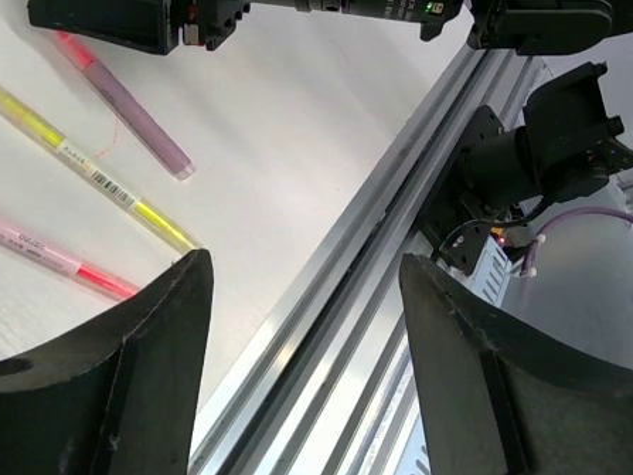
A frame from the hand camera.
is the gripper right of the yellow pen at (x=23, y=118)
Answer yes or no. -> yes
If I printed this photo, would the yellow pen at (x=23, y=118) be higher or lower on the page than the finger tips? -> higher
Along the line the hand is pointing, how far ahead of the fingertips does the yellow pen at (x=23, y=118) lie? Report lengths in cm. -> 12.2 cm
